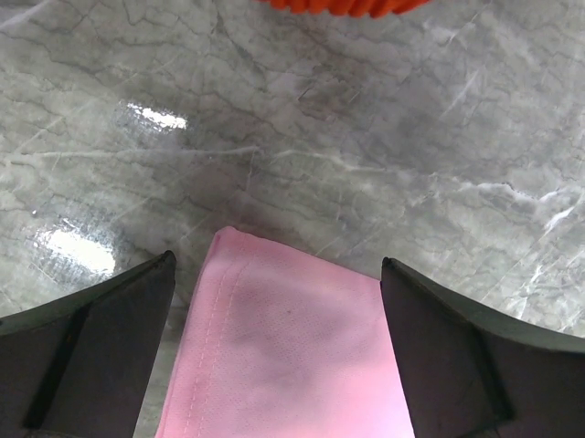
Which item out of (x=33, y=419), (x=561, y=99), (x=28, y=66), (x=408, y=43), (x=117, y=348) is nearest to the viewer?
(x=33, y=419)

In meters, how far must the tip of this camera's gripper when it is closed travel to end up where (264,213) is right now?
0.024

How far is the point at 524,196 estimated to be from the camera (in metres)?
0.190

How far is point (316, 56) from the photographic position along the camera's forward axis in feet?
0.493

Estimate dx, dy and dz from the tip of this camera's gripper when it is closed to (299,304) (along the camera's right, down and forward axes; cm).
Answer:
(1.0, 2.1, 1.7)

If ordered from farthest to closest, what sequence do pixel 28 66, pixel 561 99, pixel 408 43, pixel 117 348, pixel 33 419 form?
pixel 561 99, pixel 408 43, pixel 28 66, pixel 117 348, pixel 33 419

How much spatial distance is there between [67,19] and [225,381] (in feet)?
0.527

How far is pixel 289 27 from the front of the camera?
146 millimetres

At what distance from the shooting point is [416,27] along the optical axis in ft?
0.518

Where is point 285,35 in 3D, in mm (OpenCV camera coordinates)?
(-2, -76, 146)

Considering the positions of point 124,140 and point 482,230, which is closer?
point 124,140

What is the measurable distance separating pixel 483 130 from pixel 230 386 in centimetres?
17.4

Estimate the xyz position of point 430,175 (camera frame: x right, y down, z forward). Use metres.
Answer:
(0.068, -0.022, 0.174)

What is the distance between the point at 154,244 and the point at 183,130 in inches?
1.93

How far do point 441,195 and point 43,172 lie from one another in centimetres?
17.5

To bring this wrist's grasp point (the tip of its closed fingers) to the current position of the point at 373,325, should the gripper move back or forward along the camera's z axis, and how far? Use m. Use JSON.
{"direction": "forward", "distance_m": 0.029}

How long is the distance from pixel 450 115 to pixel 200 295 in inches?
5.63

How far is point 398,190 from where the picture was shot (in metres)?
0.172

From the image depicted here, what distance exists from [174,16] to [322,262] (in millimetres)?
119

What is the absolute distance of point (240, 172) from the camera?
15.3cm

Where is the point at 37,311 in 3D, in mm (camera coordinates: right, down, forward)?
(-62, 22, 86)

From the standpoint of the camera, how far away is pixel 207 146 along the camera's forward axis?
0.147 m

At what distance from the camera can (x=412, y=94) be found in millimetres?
164

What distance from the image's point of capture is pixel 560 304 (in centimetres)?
21.2

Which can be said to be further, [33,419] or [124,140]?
[124,140]

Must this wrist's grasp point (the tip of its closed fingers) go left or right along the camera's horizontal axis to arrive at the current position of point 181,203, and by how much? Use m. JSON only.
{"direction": "left", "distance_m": 0.040}
